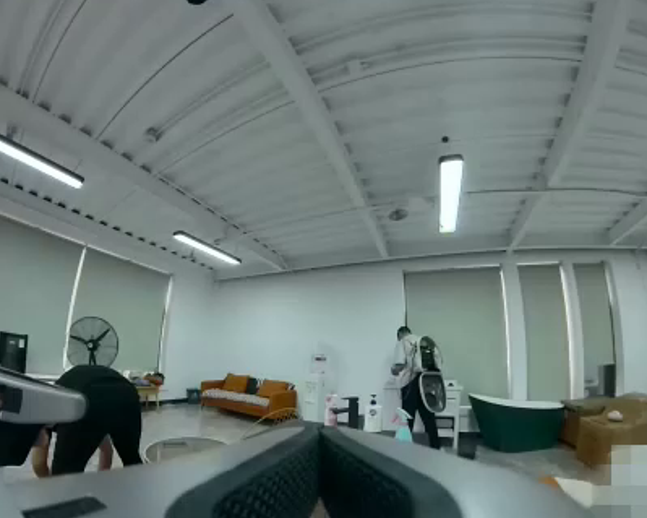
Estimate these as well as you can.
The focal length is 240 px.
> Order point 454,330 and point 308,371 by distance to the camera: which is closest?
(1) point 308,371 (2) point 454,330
2
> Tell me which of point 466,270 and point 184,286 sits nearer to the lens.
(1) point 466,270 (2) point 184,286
1
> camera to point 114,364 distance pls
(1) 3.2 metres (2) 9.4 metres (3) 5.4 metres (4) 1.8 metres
1
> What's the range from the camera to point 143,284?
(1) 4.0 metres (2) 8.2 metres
1
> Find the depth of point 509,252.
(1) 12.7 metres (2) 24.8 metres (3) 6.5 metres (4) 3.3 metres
4
